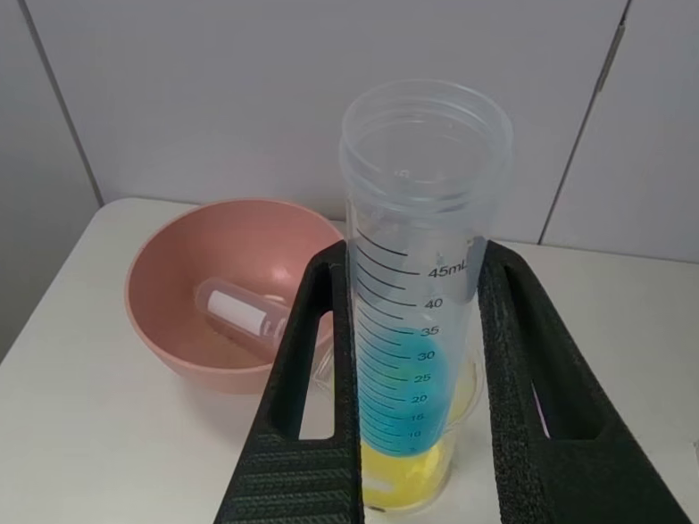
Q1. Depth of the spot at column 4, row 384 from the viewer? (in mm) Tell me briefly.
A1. I'd estimate 411 mm.

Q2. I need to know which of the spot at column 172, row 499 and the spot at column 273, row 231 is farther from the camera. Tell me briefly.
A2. It's the spot at column 273, row 231.

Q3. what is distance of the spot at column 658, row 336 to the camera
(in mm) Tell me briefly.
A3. Close to 441 mm.

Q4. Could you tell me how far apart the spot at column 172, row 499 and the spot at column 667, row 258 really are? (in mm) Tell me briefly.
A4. approx 441 mm

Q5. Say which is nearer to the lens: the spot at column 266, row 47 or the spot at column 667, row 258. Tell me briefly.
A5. It's the spot at column 266, row 47.

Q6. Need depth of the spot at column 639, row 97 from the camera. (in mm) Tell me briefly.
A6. 393 mm or so.

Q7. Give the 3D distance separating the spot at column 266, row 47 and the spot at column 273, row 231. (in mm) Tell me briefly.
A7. Estimated: 129 mm.

